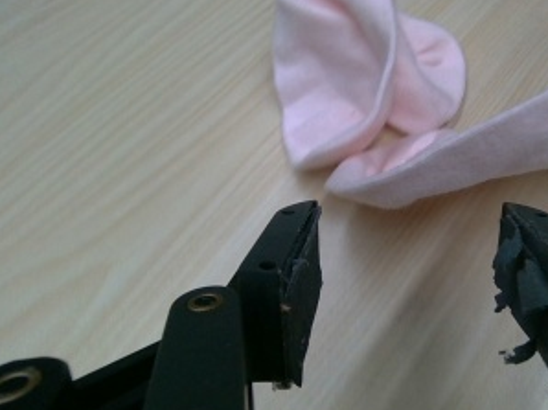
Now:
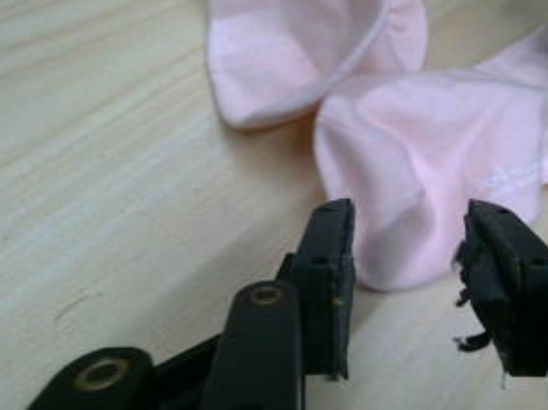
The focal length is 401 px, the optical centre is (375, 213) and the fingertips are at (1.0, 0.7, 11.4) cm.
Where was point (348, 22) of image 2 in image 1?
[377, 70]
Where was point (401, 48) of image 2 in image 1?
[440, 79]
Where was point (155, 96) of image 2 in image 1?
[252, 172]
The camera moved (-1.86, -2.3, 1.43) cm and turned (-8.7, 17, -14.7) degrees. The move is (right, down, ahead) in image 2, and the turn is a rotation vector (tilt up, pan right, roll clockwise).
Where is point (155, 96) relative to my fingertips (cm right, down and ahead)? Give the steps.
Match in image 1: (252, 172)
Lens distortion: small
Without the rotation = (252, 172) rotated by (8.7, -17, 14.7) degrees = (125, 45)
Parallax in y = 45 - 96 = -51 px
Pixels from centre = 45 - 213 = -168 px
Depth = (focal length × move down - pixels from centre × move ahead) / parallax = (401 × (-2.3) - (-168) × 1.43) / (-51) = (-922.3 - (-240.24)) / (-51) = -682.06 / (-51) = 13.4 cm
Right of the camera = (x - centre x) × depth / focal length = (155 - 375) × 13.4 / 401 = -7.4 cm
Down from the camera = (y - centre y) × depth / focal length = (96 - 213) × 13.4 / 401 = -3.9 cm
From the fingertips = (right, down, depth) - fingertips = (-7.4, -3.9, 13.4) - (1.0, 0.7, 11.4) = (-8.4, -4.6, 2.0) cm
Between the fingers? no
